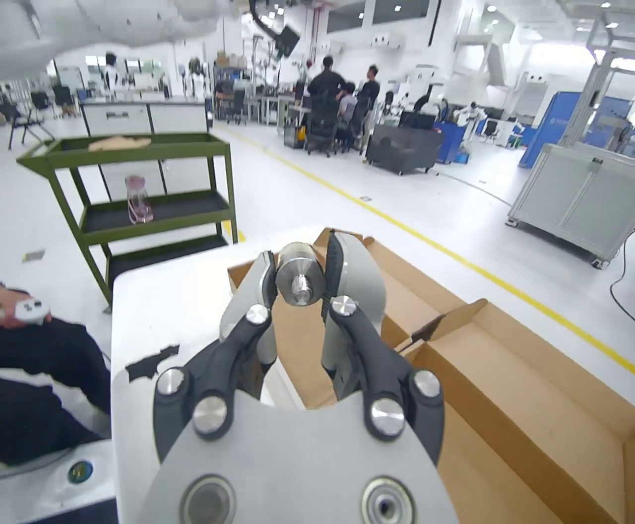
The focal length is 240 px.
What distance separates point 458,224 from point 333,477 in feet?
8.176

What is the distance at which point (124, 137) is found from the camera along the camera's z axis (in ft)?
3.294

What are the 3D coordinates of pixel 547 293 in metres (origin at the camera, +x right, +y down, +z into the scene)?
(1.536, 0.279, 1.413)

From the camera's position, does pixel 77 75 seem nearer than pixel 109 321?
No

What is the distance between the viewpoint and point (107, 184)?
4.910 ft

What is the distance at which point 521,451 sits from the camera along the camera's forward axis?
27.6 cm

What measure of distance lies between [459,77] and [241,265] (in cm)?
588.0

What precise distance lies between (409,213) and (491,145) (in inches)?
167.59

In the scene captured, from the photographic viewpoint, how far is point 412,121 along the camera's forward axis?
2996 millimetres

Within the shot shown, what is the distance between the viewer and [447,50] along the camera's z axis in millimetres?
4303

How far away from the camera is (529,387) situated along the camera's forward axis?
0.354 m

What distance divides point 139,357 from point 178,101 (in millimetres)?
1595

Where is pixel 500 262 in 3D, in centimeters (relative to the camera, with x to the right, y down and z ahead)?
(140.1, 9.1, 166.6)

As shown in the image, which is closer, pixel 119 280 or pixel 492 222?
pixel 119 280

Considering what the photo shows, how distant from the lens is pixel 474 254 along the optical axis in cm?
172.7

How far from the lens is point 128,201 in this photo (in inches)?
41.94

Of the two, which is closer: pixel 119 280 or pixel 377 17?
pixel 119 280
